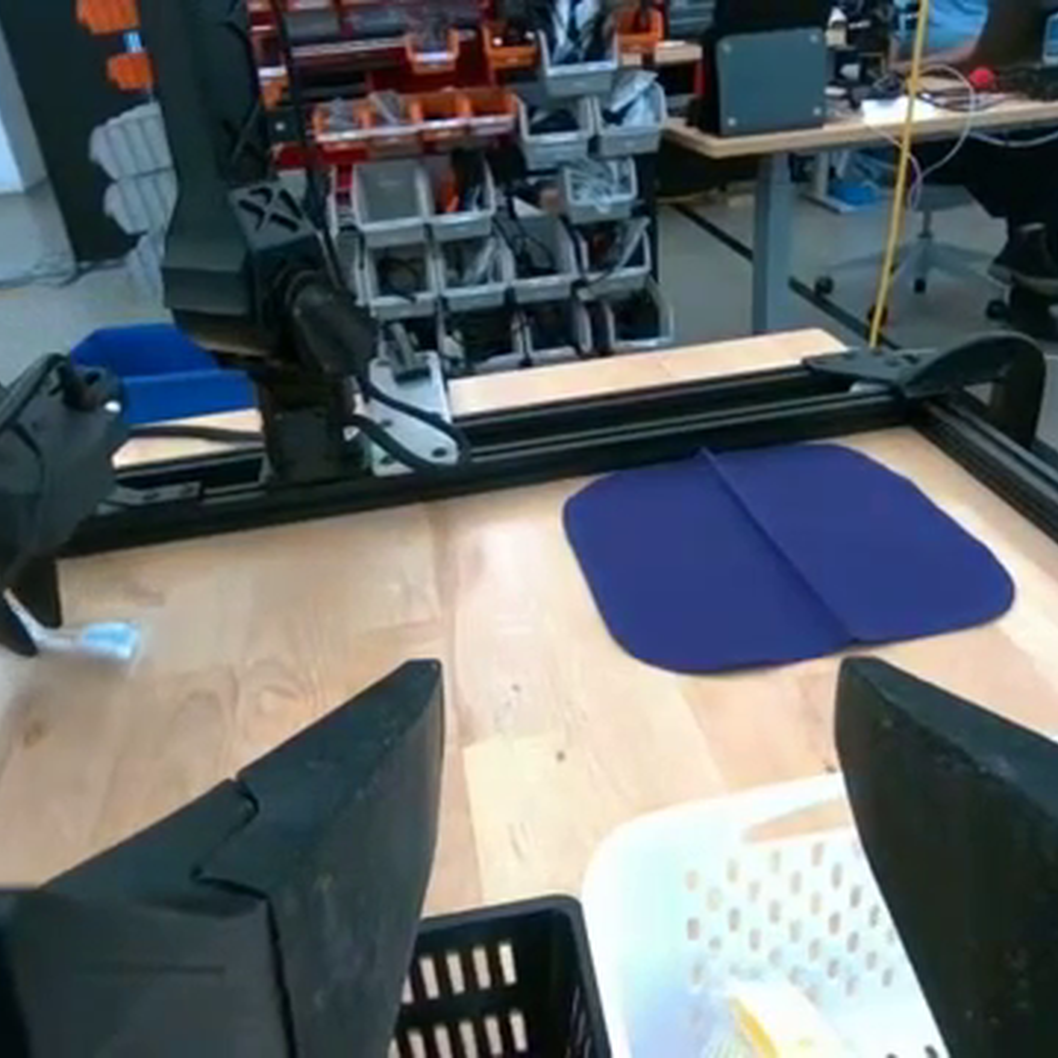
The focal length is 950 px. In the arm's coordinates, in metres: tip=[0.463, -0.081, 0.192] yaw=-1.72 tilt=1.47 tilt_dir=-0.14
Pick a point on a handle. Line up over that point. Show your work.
Handle: at (95, 639)
Spot straight below the gripper: below the image
Error right in the image: about -0.247 m
Error up in the image: about 0.297 m
Image right, in the arm's axes = (cos(yaw), sin(yaw)) = (cos(-1.72), sin(-1.72)) = (-0.149, -0.989)
Image up, in the arm's axes = (-sin(yaw), cos(yaw)) = (0.989, -0.149)
Move = error right * image right + error up * image up = -0.247 * (-0.149, -0.989) + 0.297 * (0.989, -0.149) = (0.331, 0.200) m
Target = tip + move = (0.463, -0.081) + (0.331, 0.200) = (0.794, 0.119) m
Length of the move = sqrt(0.331^2 + 0.200^2) = 0.387 m
Already lined up (within 0.02 m)? 0.387 >= 0.02, so no
